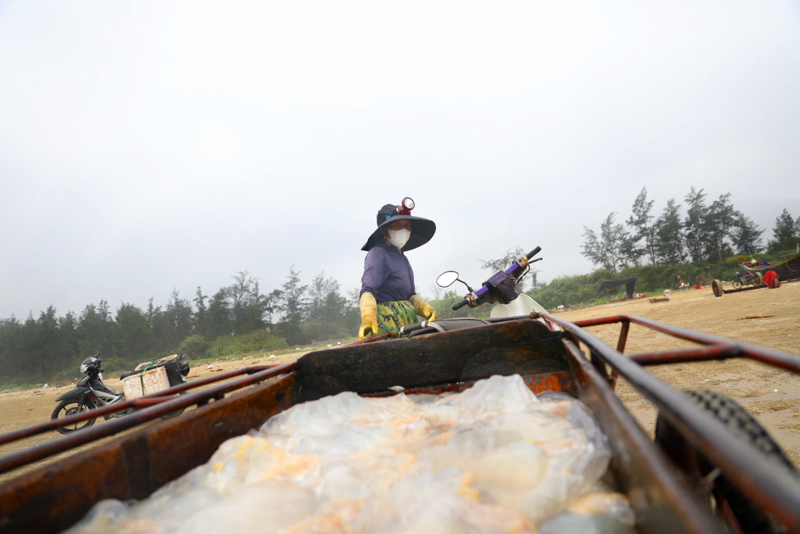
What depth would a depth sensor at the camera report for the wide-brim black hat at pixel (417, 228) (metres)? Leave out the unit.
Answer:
3.07
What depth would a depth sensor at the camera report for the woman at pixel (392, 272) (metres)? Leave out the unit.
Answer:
2.71
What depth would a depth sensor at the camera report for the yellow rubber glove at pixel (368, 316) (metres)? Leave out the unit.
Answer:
2.46
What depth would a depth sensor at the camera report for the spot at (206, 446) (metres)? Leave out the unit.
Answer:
1.27
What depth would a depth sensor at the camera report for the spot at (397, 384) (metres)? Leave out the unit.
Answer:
1.69
